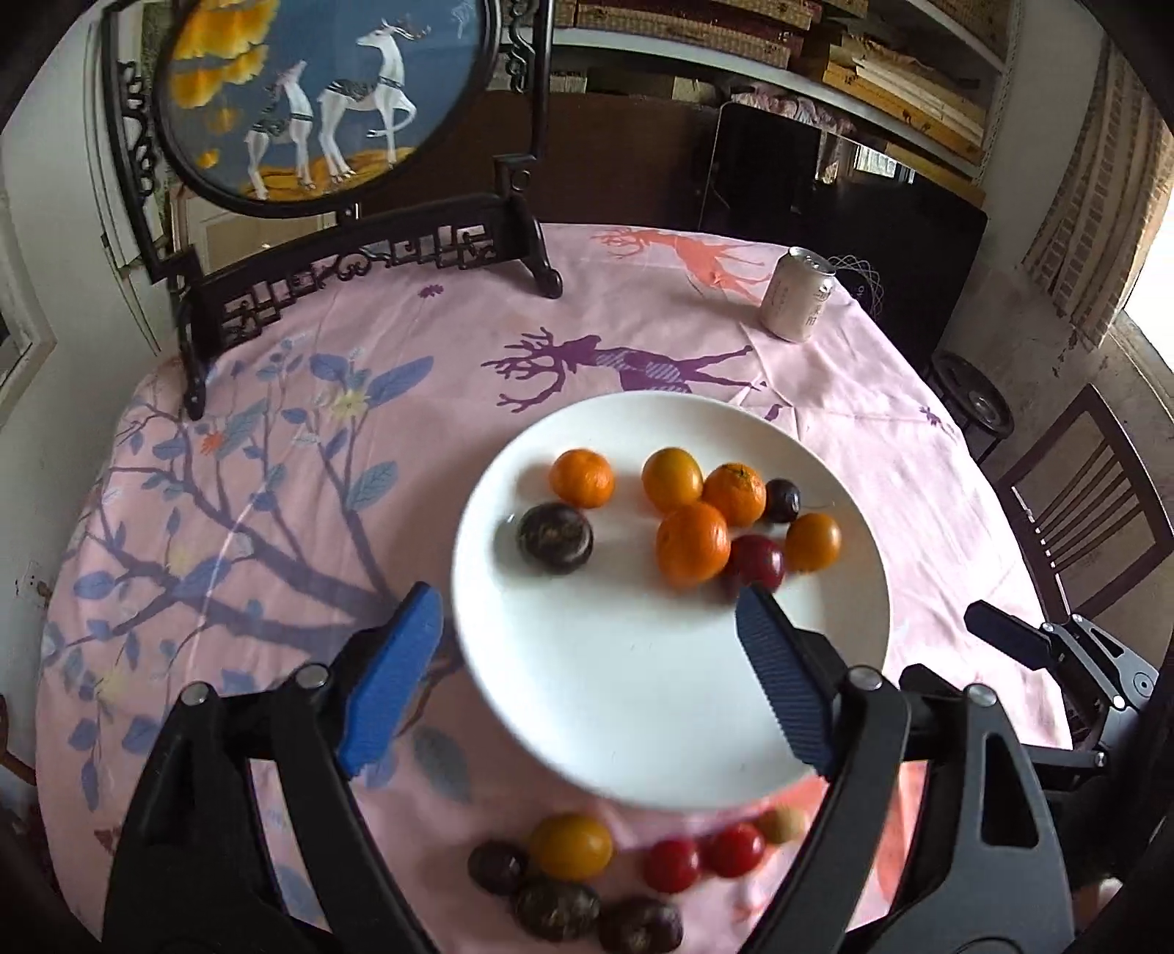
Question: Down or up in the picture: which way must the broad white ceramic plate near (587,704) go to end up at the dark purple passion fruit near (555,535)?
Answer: Up.

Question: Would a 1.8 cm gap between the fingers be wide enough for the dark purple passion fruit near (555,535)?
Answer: No.

